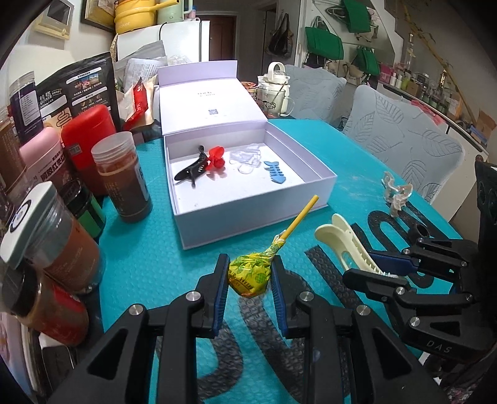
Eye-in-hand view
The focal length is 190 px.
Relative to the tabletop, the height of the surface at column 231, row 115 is 7cm.
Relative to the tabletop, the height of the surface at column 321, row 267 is 0cm.
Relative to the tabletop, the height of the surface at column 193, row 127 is 6cm.
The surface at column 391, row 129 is 8cm above the tabletop.
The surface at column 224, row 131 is 4cm above the tabletop.
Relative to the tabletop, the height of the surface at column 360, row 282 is 8cm.
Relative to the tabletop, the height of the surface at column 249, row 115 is 7cm.
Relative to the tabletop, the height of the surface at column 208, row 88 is 11cm.
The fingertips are 7cm off the tabletop.
